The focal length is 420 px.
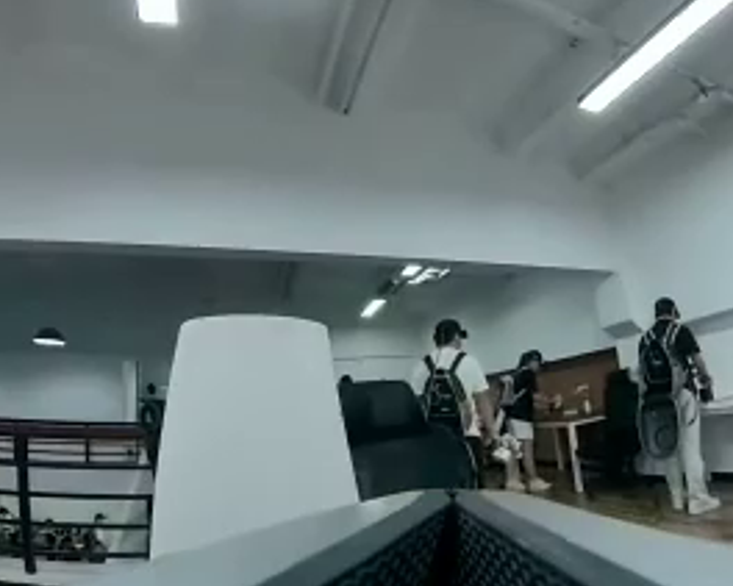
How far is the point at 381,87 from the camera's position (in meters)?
3.141

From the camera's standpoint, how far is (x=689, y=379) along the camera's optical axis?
102.24 inches

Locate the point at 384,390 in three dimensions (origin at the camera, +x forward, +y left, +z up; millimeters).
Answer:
(1293, -51, -303)

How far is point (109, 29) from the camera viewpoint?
267.8 cm

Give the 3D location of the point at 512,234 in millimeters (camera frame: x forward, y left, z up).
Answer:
(3627, -1315, 539)

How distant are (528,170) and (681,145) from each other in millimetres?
1546

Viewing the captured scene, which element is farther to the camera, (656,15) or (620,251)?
(620,251)

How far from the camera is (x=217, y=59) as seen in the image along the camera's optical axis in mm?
3078

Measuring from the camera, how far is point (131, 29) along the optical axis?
8.872ft

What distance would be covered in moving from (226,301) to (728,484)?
6.274 metres

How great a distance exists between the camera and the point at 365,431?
1.279 meters

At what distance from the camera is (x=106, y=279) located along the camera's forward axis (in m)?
5.666

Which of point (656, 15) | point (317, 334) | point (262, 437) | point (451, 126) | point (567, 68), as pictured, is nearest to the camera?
point (262, 437)

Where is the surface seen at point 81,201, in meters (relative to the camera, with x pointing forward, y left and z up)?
(2.758, 2.015, 0.617)

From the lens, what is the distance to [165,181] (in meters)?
2.950

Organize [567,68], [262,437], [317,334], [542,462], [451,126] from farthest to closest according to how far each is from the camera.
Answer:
[542,462]
[451,126]
[567,68]
[317,334]
[262,437]

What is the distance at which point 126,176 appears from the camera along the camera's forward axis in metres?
2.883

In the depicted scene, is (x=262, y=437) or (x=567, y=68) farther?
(x=567, y=68)

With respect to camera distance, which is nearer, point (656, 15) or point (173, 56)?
point (656, 15)

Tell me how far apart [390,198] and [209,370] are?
10.546 ft

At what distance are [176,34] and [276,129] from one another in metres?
1.045

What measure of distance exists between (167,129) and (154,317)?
3.398 m

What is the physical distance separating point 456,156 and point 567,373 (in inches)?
126.37
